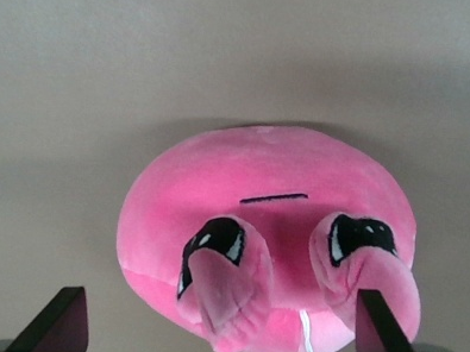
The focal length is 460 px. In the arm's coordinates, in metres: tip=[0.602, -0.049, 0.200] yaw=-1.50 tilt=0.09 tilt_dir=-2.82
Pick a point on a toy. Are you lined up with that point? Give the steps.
Toy: pixel (255, 231)
Going straight down, the gripper lands at: (222, 300)
Error right in the picture ≈ 0.014 m
Error up in the picture ≈ 0.016 m
Picture right, in the arm's axes = (cos(yaw), sin(yaw)) = (cos(-1.50), sin(-1.50)) = (0.071, -0.997)
Picture up, in the arm's axes = (-sin(yaw), cos(yaw)) = (0.997, 0.071)
Move = error right × picture right + error up × picture up = 0.014 × (0.071, -0.997) + 0.016 × (0.997, 0.071) = (0.017, -0.013) m
New position = tip + move = (0.602, -0.049) + (0.017, -0.013) = (0.619, -0.062) m
Length of the move = √(0.017² + (-0.013)²) = 0.021 m
Lined up (within 0.02 m)? 0.021 ≥ 0.02, so no
